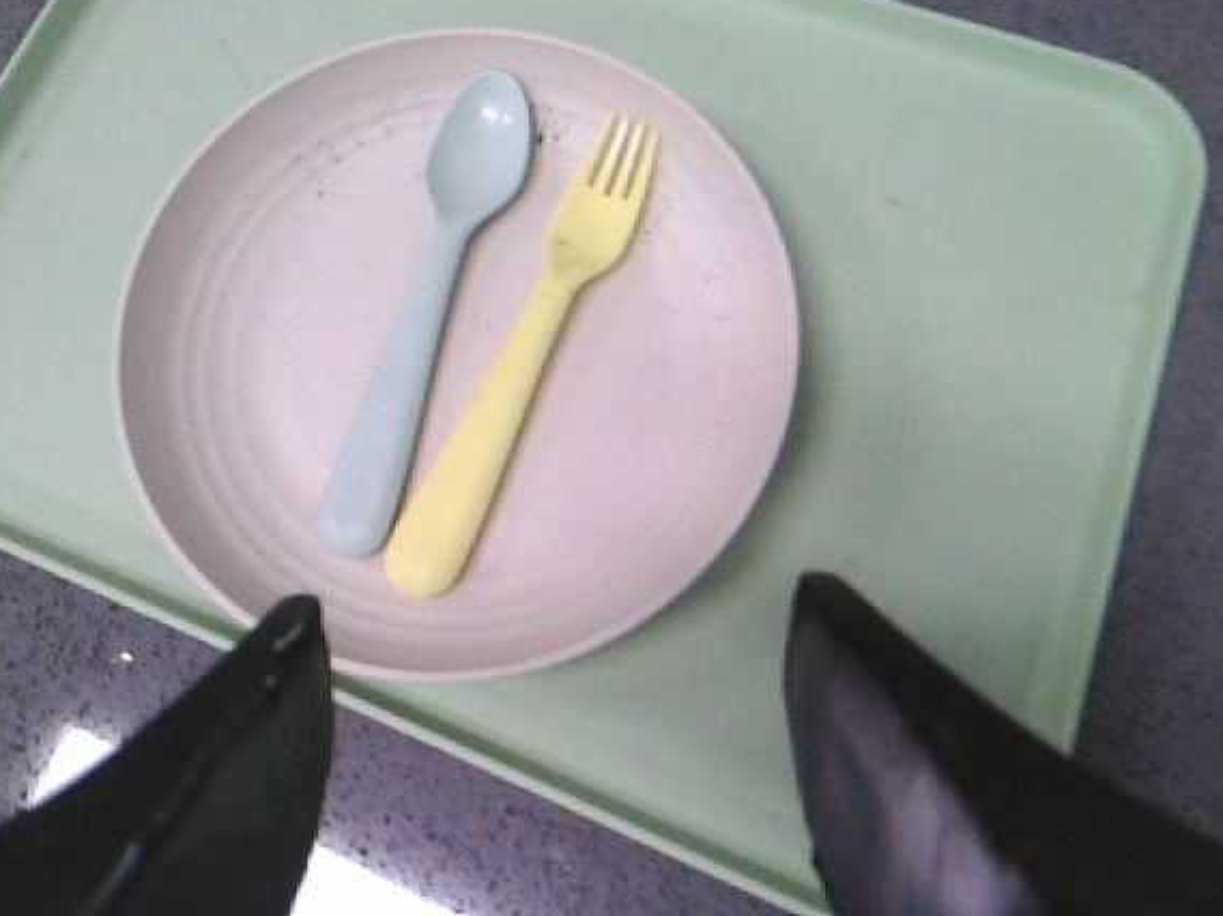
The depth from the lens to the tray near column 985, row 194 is 33.2 centimeters.
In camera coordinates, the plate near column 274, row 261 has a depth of 33.7 centimeters.
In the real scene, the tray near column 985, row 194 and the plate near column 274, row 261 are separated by 22.4 centimeters, point to point.
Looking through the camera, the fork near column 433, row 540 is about 29.9 centimeters away.
